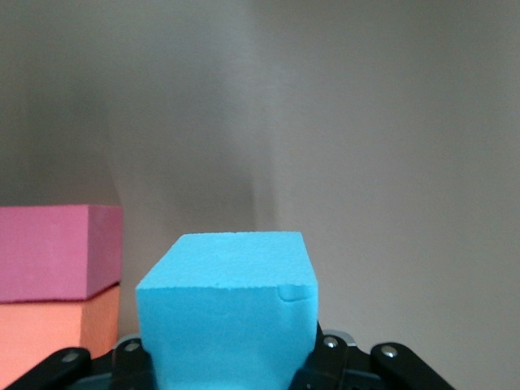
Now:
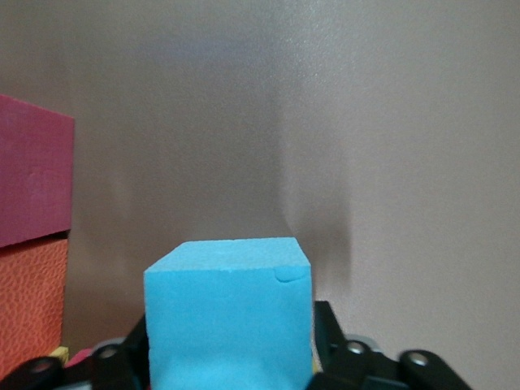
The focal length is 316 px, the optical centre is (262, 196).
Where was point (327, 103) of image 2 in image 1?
[281, 188]
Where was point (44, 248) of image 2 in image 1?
[109, 293]
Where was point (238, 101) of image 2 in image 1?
[226, 191]
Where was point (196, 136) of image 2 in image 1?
[201, 213]
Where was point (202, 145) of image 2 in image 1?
[205, 219]
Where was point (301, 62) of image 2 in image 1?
[264, 164]
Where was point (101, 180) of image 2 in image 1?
[140, 246]
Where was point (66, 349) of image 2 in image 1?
hidden
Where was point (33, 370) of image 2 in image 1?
on the gripper
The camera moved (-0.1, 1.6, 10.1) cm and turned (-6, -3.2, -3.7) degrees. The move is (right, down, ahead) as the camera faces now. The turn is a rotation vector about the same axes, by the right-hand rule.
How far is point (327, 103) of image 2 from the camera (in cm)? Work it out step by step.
Match in image 1: (281, 188)
Lens distortion: small
Corrected for the turn = (281, 188) rotated by (6, 3.2, 3.7) degrees = (301, 156)
Disparity in y = 156 - 103 = 53 px
Pixels from centre = 156 - 196 = -40 px
Depth = (focal length * move down - pixels from centre * move ahead) / disparity = (316 * 1.6 - (-40) * 10.1) / 53 = (505.6 - (-404)) / 53 = 909.6 / 53 = 17.2 cm
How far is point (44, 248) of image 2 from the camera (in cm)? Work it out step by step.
Match in image 1: (109, 293)
Lens distortion: small
Corrected for the turn = (109, 293) rotated by (6, 3.2, 3.7) degrees = (129, 247)
Disparity in x = 129 - 44 = 85 px
Pixels from centre = 129 - 262 = -133 px
Depth = (focal length * move right - pixels from centre * move ahead) / disparity = (316 * (-0.1) - (-133) * 10.1) / 85 = (-31.6 - (-1343.3)) / 85 = 1311.7 / 85 = 15.4 cm
